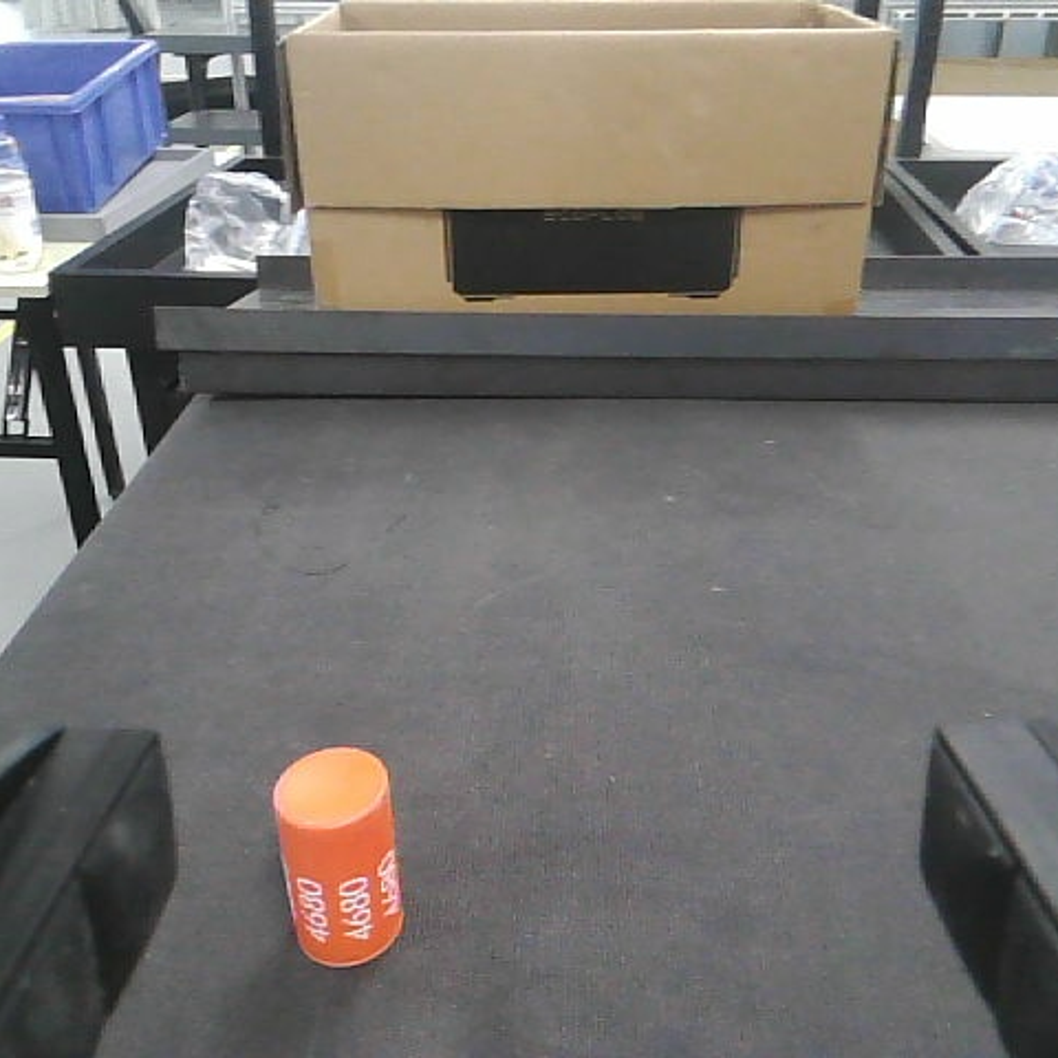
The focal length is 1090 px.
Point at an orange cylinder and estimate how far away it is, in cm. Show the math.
Location: (336, 854)
Endpoints: (326, 750), (353, 967)
Size in the image = √((353 − 326)² + (967 − 750)²) = 219 px
Real size ≈ 8.9 cm
Depth = focal length × real size / size in the image = 1090 × 8.9 / 219 = 44.3 cm
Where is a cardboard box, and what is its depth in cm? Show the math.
Location: (587, 153)
Endpoints: (296, 157), (884, 157)
Size in the image = 884 − 296 = 588 px
Real size ≈ 46.4 cm
Depth = focal length × real size / size in the image = 1090 × 46.4 / 588 = 86.0 cm
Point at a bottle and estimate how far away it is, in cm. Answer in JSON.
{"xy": [1, 190], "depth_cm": 134.0}
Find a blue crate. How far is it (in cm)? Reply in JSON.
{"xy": [9, 113], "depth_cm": 144.7}
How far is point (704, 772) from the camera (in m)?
0.550
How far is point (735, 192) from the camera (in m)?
0.878
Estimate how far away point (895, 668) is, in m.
0.622
